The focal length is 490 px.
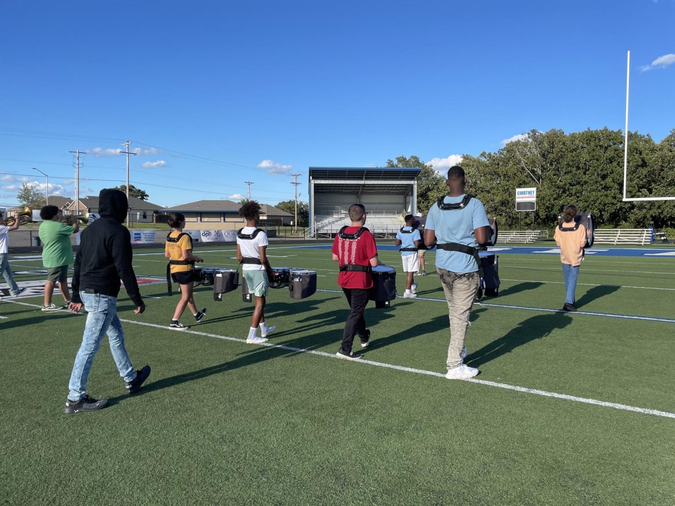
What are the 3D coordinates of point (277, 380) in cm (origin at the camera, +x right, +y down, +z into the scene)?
(-63, 133, 505)

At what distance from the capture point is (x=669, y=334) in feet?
23.3

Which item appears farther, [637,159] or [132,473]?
[637,159]

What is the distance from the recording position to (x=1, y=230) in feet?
32.2

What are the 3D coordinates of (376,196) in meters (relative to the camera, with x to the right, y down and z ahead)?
(5.60, -8.10, 69.81)

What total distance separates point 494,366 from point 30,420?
4.61 meters

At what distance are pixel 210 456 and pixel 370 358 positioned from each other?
2790mm

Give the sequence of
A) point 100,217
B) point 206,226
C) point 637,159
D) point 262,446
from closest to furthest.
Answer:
point 262,446, point 100,217, point 637,159, point 206,226

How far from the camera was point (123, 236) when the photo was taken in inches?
164

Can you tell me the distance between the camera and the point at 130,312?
902cm

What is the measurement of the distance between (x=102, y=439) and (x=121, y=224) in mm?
1873

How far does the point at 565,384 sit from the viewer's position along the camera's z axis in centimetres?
492

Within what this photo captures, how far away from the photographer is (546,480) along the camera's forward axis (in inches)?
122

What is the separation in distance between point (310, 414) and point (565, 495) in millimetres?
2023

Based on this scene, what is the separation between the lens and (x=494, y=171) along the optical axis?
5844 centimetres

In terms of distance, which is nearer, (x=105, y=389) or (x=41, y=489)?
(x=41, y=489)

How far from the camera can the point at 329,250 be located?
32.2 m

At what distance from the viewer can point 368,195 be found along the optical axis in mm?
69812

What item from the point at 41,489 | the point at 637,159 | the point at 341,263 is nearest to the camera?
the point at 41,489

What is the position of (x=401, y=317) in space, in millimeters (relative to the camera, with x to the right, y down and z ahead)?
(1119, 1138, 8539)

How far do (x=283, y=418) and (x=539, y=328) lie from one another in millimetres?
5019

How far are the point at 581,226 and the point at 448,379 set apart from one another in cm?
548
